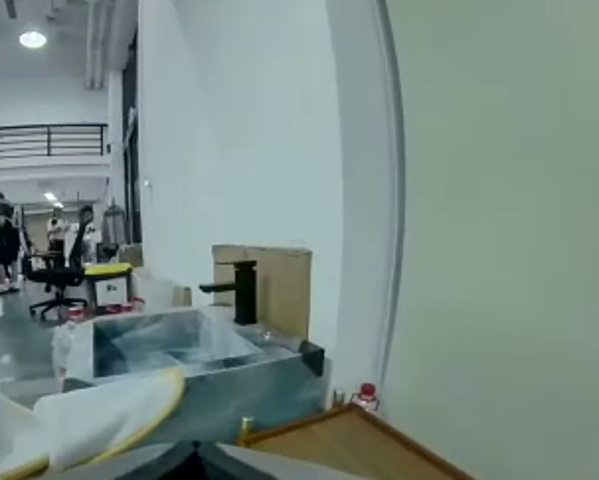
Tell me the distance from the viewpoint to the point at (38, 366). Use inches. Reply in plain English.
The camera is 51.3 inches from the point at (38, 366).
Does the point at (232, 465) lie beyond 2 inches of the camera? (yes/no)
Yes
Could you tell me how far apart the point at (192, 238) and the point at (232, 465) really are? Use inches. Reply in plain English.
Straight line: 58.1 inches.
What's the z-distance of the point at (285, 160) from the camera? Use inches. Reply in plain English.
32.1 inches, roughly.
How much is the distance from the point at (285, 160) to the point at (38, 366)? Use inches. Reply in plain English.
Straight line: 77.9 inches.
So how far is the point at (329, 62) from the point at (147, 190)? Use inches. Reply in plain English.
I'd say 89.8 inches.
